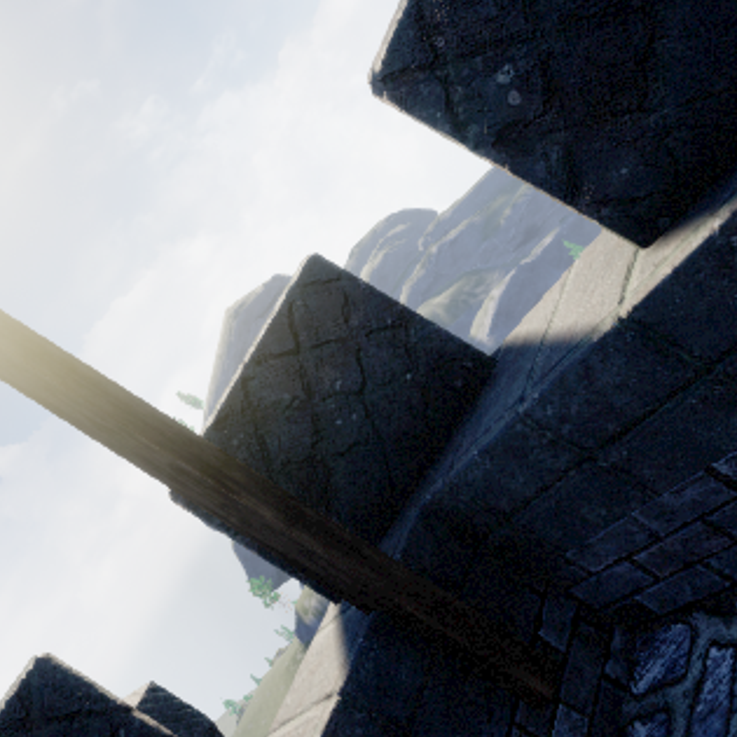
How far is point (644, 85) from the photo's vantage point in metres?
2.12

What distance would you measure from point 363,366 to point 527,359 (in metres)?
0.78

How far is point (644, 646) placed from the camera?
3146 millimetres

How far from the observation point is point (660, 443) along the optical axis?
2.51 meters

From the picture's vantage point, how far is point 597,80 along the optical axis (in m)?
2.14

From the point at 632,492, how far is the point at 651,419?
35cm

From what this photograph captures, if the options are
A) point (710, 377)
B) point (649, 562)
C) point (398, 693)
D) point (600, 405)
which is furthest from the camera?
point (649, 562)

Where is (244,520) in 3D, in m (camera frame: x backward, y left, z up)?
(-2.80, 0.49, -0.59)

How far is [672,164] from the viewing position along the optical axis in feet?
7.30

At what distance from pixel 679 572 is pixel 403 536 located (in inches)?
39.3

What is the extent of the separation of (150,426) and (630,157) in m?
1.82

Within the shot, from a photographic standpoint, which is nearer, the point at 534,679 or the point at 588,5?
the point at 588,5

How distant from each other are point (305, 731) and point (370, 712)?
28 cm

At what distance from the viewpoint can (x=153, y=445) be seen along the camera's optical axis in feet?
8.96

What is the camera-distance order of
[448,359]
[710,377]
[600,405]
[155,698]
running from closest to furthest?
[710,377] < [600,405] < [448,359] < [155,698]

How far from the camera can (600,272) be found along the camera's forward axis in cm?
277

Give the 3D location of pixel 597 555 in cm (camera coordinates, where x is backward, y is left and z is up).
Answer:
(-299, -84, -72)

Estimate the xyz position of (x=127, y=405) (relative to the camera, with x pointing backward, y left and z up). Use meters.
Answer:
(-2.79, 0.95, -0.15)

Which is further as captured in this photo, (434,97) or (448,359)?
(448,359)

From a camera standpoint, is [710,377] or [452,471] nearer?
[710,377]

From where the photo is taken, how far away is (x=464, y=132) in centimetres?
236

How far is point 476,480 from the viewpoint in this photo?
2948 mm

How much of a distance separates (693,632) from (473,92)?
2.09 metres
